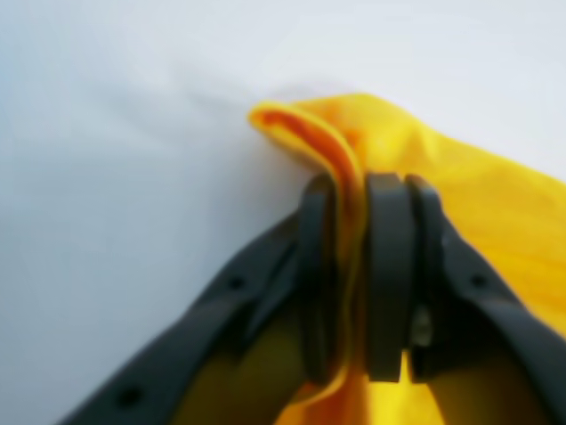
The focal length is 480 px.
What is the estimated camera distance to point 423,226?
9.2 centimetres

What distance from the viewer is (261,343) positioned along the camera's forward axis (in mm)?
83

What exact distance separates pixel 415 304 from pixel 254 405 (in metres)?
0.035

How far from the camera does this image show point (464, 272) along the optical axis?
0.275 feet

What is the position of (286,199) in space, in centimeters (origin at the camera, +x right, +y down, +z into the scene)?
(0.2, -0.4, 14.7)

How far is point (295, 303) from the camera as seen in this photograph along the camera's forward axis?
9.0cm

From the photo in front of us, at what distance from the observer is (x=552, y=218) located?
13.3cm

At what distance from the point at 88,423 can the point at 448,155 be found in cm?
11.0

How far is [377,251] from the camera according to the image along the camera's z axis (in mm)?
89

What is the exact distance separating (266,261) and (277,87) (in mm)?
75

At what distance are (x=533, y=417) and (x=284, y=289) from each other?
0.046 meters

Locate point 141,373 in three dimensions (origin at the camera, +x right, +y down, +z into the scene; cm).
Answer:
(-1.8, 2.2, 6.8)

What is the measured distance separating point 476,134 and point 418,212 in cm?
7.5

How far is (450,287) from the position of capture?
8.1cm

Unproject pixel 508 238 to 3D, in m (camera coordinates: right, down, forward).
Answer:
(0.067, 0.007, 0.134)

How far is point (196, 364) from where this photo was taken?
68 millimetres

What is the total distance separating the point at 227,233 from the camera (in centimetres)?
14.6
